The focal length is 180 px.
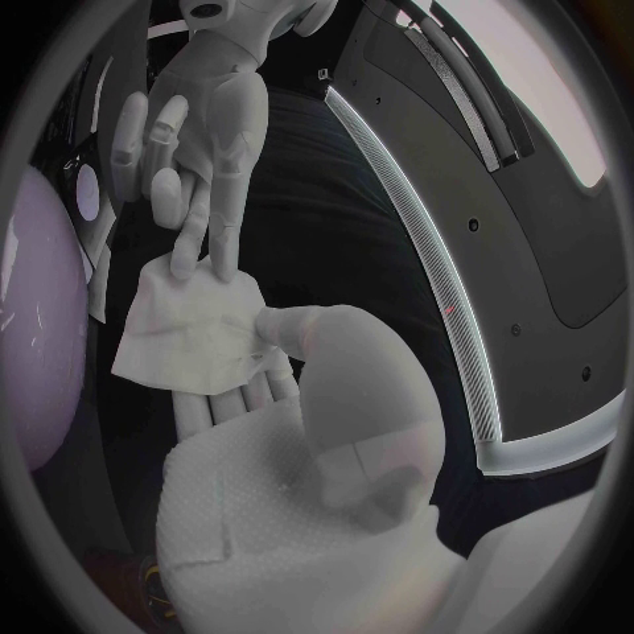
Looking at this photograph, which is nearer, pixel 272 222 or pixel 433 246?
pixel 272 222

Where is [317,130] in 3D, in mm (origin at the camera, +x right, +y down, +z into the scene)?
(49, -1377, 1299)

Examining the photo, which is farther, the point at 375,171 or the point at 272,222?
the point at 375,171

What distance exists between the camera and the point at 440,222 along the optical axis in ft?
3.432

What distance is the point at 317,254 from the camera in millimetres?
795

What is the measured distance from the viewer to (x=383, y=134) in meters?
1.344

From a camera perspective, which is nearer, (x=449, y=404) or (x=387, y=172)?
(x=449, y=404)

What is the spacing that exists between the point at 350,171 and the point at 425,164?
26.23 inches

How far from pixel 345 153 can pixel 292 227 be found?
3.243 feet

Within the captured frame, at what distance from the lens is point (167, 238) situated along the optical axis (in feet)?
1.809

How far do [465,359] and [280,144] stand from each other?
5.583 ft

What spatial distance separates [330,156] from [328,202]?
527 mm

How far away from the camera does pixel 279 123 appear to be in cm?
115.1

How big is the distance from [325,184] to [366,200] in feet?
0.998

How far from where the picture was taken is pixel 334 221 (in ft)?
2.983

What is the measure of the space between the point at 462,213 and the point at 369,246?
829 millimetres

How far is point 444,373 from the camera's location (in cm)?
85.0

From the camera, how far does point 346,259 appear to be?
2.769ft

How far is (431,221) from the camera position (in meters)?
1.043

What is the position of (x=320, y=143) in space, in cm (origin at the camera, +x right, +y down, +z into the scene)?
(6.6, -114.6, 120.7)

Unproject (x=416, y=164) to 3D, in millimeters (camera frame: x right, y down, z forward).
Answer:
(889, -1038, 1152)
